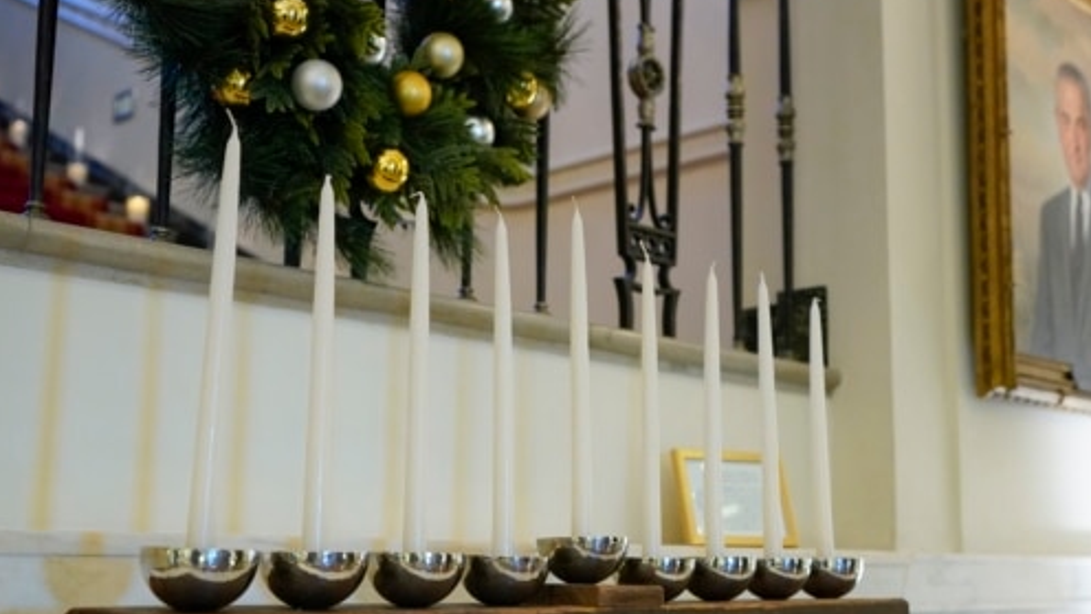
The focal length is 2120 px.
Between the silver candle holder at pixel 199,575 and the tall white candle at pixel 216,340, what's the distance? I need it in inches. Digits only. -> 6.9
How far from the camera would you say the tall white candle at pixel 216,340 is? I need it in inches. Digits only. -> 62.1
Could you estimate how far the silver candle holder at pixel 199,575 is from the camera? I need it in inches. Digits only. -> 60.8
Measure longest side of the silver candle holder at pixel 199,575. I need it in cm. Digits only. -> 8.2
